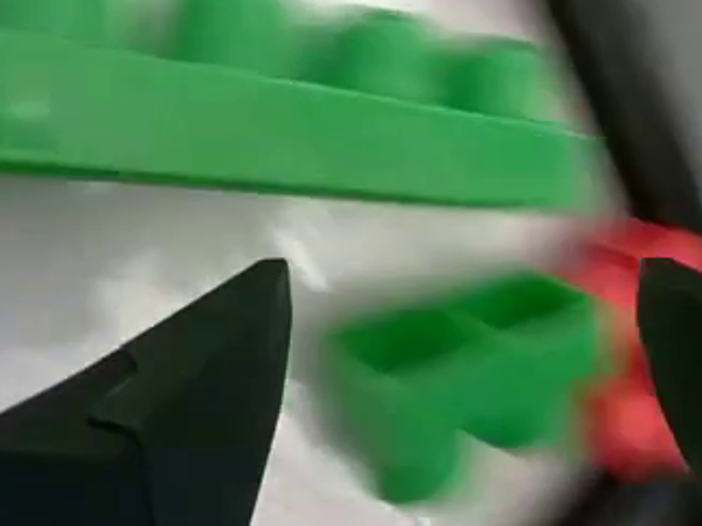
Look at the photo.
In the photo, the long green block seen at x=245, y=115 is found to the left of the gripper.
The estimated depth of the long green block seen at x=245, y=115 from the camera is 5.1 inches.
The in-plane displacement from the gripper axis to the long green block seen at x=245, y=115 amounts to 1.5 inches to the left and 0.8 inches up.
